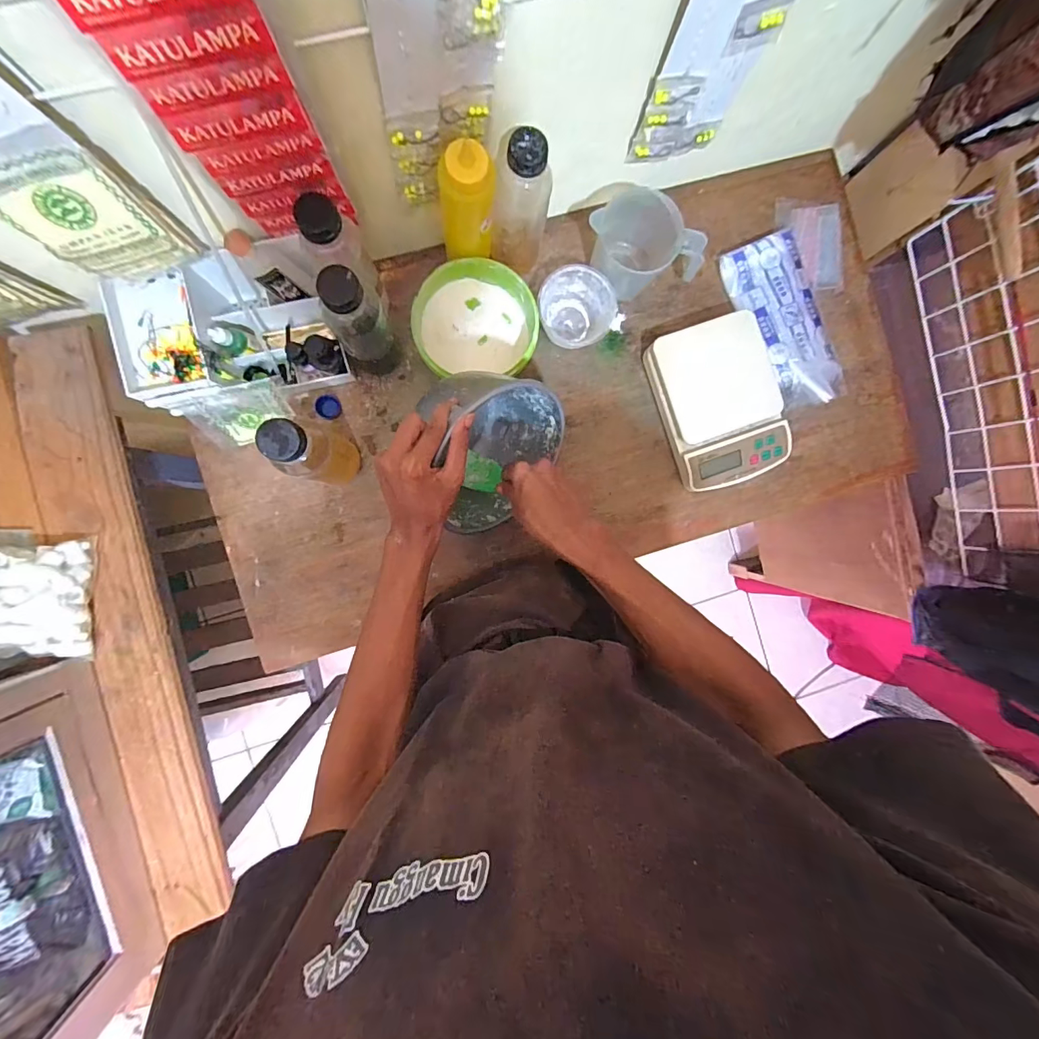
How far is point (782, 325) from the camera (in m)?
0.615
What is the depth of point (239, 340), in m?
0.497
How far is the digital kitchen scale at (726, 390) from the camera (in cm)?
62.5
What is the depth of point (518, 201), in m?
0.504
